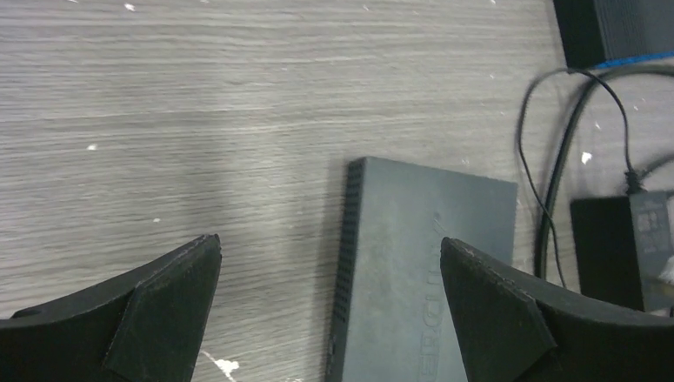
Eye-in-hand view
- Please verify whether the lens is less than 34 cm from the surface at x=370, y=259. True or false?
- True.
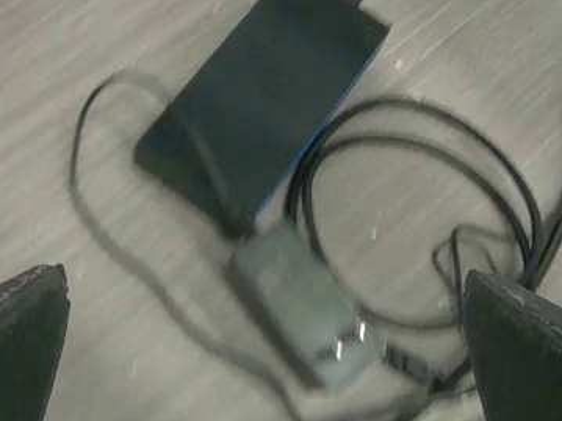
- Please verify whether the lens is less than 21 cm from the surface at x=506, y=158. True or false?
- False.
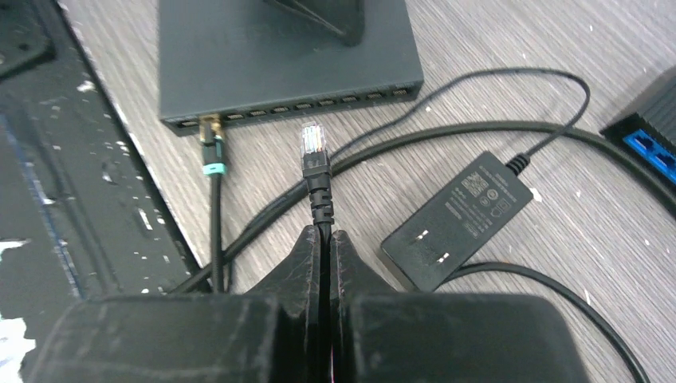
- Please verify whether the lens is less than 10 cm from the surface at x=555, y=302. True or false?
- False.
